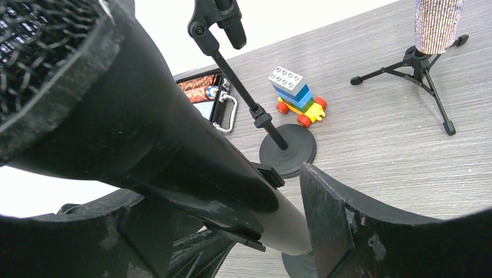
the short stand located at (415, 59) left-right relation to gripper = right
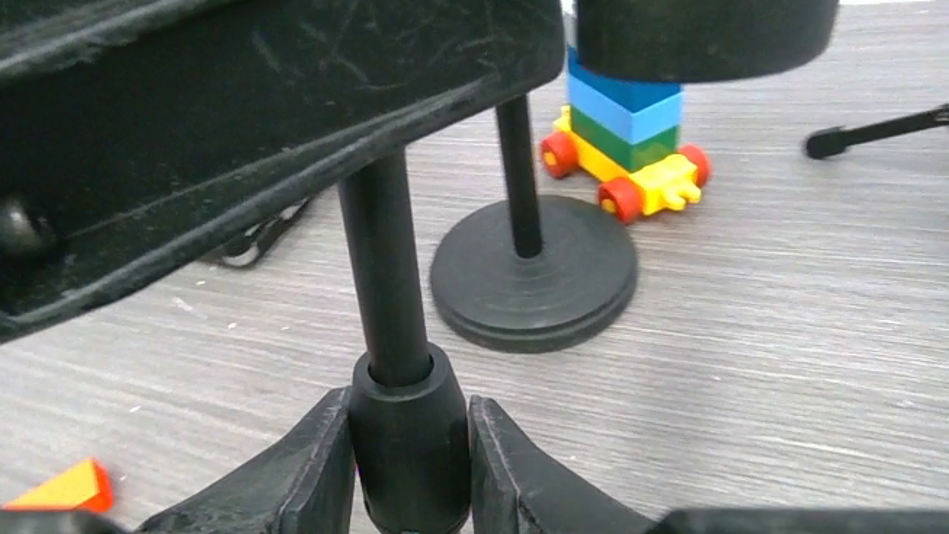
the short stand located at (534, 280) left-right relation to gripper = right
